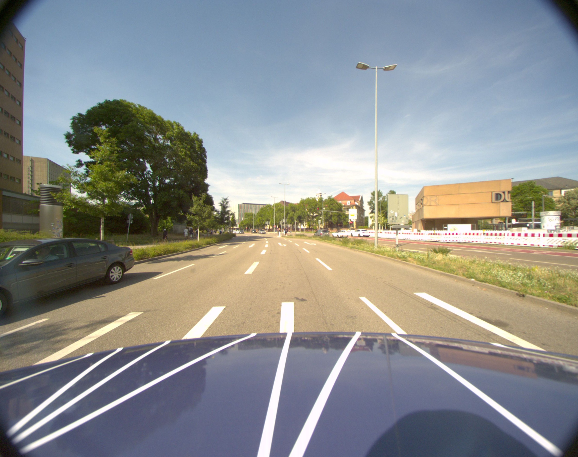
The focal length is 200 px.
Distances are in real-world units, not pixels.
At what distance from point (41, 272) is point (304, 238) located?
88.3ft

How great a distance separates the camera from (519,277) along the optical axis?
560cm

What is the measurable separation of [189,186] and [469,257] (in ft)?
98.4

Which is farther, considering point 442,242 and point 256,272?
point 442,242

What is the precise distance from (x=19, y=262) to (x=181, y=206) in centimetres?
3038

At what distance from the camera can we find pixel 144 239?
24.4 metres

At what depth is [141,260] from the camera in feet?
36.3

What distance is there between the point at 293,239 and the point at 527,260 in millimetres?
23678

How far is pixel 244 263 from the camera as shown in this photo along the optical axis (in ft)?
34.1

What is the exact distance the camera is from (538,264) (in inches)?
346

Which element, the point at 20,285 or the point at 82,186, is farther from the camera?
the point at 82,186

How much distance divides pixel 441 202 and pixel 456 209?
1.88 m

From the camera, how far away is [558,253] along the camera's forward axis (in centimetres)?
1194

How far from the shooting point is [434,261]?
884cm

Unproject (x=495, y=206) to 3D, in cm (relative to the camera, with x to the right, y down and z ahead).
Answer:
(2629, -306, 2601)

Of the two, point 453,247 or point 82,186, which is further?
point 453,247

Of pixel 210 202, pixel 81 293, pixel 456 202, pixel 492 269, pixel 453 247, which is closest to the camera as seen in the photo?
pixel 81 293

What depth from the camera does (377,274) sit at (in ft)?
23.5

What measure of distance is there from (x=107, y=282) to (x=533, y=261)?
56.8ft

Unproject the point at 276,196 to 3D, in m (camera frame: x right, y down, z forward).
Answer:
(-4.57, -11.35, 68.45)

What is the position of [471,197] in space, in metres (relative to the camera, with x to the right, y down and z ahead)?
(24.16, -4.47, 27.08)

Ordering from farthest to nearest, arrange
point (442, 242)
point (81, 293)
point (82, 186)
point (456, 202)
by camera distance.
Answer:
point (456, 202) > point (442, 242) > point (82, 186) > point (81, 293)

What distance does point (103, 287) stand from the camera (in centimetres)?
586
